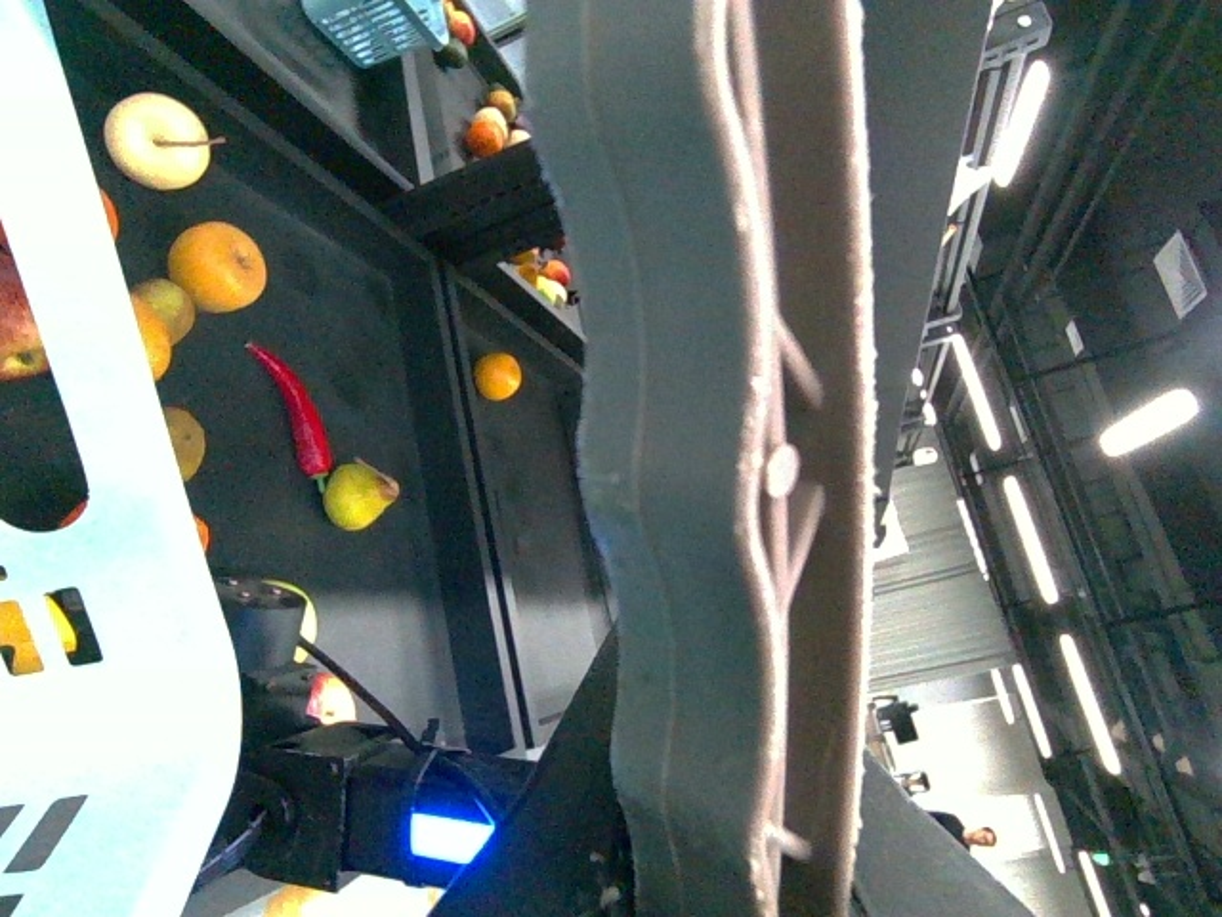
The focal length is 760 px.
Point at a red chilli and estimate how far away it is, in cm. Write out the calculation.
Position in the image: (293, 405)
Edge pixels: (270, 352), (324, 473)
Apparent size = √((324 - 270)² + (473 - 352)²) = 133 px
Actual size ≈ 12.5 cm
Distance = focal length × actual size / apparent size = 760 × 12.5 / 133 = 71.4 cm
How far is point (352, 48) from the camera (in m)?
1.293
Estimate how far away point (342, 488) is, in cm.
76.2
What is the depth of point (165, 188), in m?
0.633
